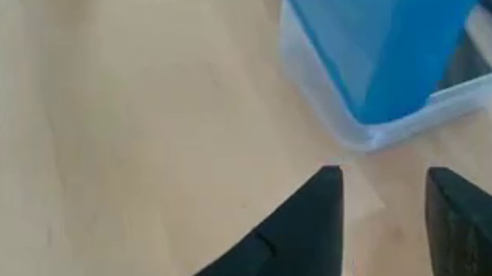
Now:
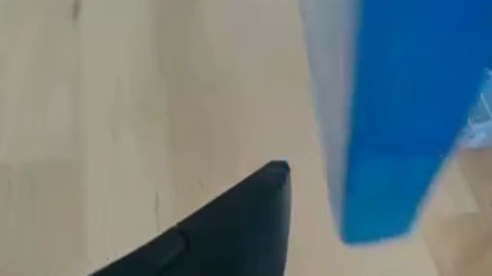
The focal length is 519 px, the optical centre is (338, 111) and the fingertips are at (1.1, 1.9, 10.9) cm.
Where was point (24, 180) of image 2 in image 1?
out of view
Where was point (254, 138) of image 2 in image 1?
[149, 164]
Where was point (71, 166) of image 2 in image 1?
out of view
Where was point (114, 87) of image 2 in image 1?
out of view
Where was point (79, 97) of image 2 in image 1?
out of view
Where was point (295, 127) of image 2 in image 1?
[192, 147]
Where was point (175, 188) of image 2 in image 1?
[67, 225]
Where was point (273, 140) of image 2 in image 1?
[168, 163]
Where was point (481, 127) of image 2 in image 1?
[379, 128]
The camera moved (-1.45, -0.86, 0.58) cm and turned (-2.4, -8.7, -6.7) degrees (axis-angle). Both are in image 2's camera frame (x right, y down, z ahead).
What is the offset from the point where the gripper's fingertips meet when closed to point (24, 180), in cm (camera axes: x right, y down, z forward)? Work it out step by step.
In image 1: out of view, so can't triangulate
Estimated depth ≈ 27.3 cm
Right of the camera ≈ -16.7 cm
Down from the camera ≈ 3.7 cm
From the fingertips = (right, down, depth) - fingertips = (-16.7, 3.7, 27.3) - (1.1, 1.9, 10.9) = (-17.8, 1.8, 16.4) cm
Between the fingers? no
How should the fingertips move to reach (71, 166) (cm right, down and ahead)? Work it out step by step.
In image 1: out of view, so can't triangulate
Estimated depth ≈ 28.5 cm
Right of the camera = (x - centre x) * depth / focal length = (71 - 338) * 28.5 / 519 = -14.7 cm
Down from the camera = (y - centre y) * depth / focal length = (166 - 111) * 28.5 / 519 = 3.0 cm
From the fingertips = (right, down, depth) - fingertips = (-14.7, 3.0, 28.5) - (1.1, 1.9, 10.9) = (-15.8, 1.1, 17.6) cm
Between the fingers? no
